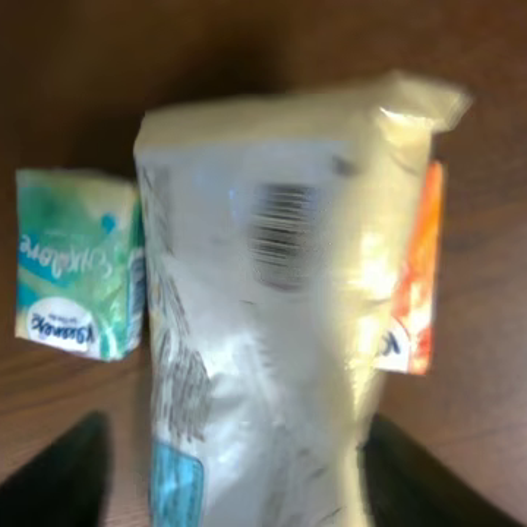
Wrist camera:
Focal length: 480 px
If I want to set a napkin beside the barcode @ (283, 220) on the side away from the red packet @ (409, 338), which side of the barcode is that in the image, left or right? left
If the photo is flipped horizontally, on which side of the red packet @ (409, 338) would the barcode appear: left or right? right
